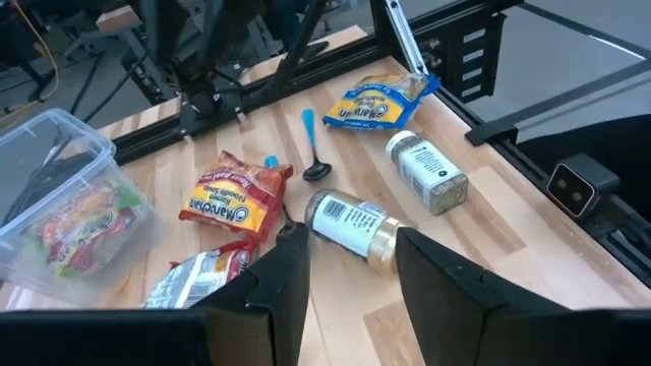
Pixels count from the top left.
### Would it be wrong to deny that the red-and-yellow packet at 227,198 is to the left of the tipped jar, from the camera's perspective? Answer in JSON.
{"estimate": "yes"}

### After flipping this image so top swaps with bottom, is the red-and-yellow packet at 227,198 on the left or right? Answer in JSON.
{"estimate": "left"}

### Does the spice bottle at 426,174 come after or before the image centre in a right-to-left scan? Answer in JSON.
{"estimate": "before"}

